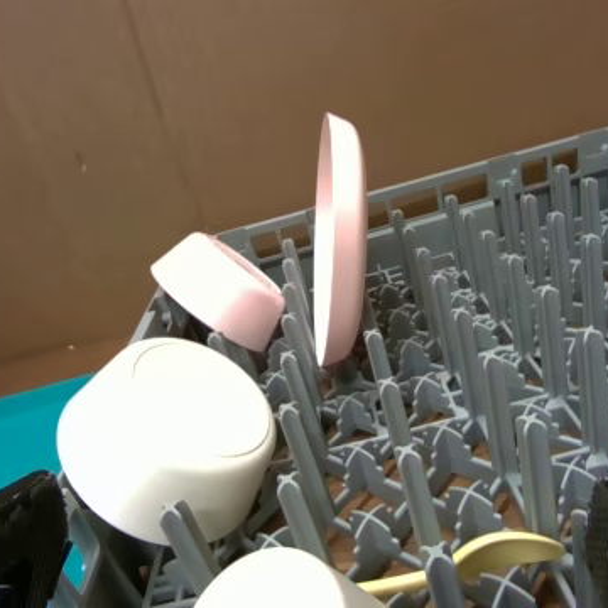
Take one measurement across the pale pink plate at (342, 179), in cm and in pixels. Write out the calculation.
Actual size: about 15.8 cm
Edge pixels: (335, 362), (345, 121)
Size in pixels = sqrt((345 - 335)^2 + (362 - 121)^2) = 241 px
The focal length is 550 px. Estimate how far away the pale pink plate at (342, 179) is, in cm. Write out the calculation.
Distance from the camera = focal length * actual size / size in pixels = 550 * 15.8 / 241 = 36.1 cm
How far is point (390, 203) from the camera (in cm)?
56.1
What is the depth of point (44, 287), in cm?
63.9
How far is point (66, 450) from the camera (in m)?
0.269
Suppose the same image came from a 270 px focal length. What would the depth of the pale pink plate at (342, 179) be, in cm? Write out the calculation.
Distance from the camera = focal length * actual size / size in pixels = 270 * 15.8 / 241 = 17.7 cm
